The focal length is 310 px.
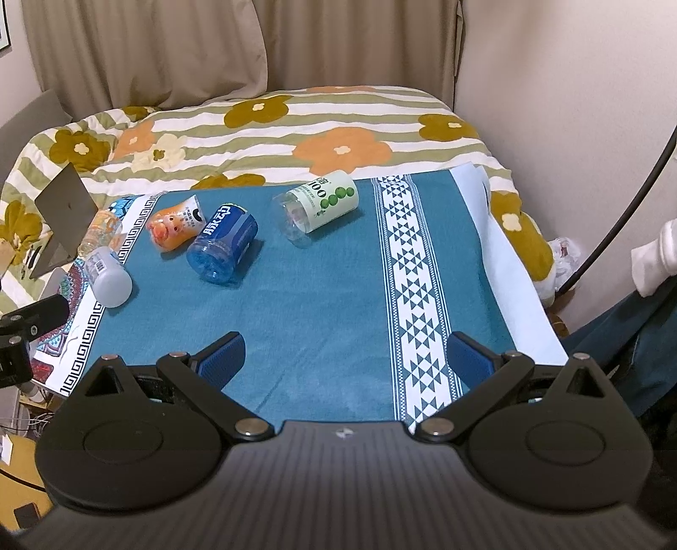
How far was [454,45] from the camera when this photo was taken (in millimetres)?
1133

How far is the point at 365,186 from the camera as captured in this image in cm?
49.7

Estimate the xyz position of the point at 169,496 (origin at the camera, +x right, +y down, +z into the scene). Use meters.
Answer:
(-0.027, 0.037, 0.034)

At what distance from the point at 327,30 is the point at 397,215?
3.977 ft

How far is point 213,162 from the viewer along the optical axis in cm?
91.5

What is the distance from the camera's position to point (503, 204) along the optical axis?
61.6 cm

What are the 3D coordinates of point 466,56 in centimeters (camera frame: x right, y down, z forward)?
(54.5, -90.2, 111.1)

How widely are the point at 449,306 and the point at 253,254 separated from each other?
0.844 feet

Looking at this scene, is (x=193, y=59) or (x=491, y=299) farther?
(x=193, y=59)

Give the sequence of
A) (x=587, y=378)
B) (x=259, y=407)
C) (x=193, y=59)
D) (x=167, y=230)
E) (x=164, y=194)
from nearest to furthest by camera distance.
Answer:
(x=587, y=378) < (x=259, y=407) < (x=167, y=230) < (x=164, y=194) < (x=193, y=59)

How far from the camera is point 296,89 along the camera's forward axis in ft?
4.474

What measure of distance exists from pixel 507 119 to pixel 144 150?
54.16 inches

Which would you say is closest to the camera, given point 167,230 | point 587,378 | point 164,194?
point 587,378

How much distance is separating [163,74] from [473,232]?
1629 millimetres

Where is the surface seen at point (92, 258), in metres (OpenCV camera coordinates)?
(-0.346, -0.002, 0.336)

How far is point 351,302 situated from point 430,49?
142.8 cm

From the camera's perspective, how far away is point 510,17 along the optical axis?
72.2 centimetres

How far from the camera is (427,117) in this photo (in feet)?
3.442

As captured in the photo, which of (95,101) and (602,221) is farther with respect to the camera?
(95,101)

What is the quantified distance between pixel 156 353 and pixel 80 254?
0.742ft

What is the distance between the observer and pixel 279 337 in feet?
1.091

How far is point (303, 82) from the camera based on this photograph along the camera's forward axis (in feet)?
4.407

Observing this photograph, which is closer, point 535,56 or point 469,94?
point 535,56
